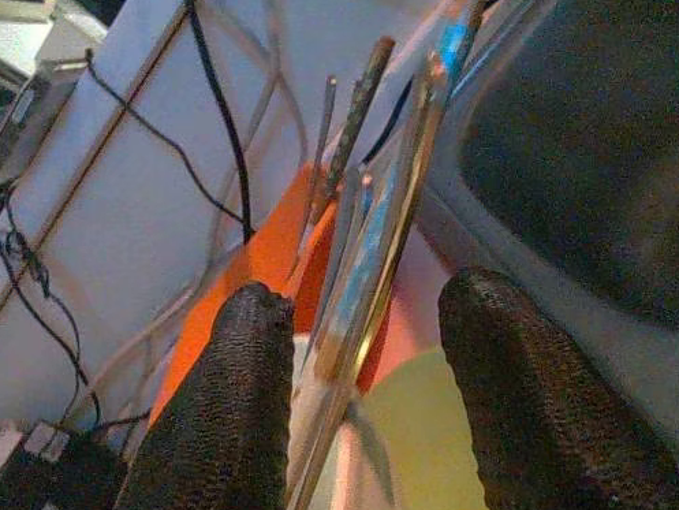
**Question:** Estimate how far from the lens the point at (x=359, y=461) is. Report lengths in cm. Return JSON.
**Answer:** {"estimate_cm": 11.4}

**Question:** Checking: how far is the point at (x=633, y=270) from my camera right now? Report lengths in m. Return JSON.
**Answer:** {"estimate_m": 0.363}

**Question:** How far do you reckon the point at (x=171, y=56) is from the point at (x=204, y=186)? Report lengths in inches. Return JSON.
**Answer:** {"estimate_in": 4.2}

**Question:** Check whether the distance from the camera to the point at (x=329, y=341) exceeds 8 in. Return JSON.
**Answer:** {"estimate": false}

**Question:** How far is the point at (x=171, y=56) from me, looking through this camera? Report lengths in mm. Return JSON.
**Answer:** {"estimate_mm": 427}

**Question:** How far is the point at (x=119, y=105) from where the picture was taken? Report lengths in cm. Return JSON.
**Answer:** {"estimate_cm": 43.7}

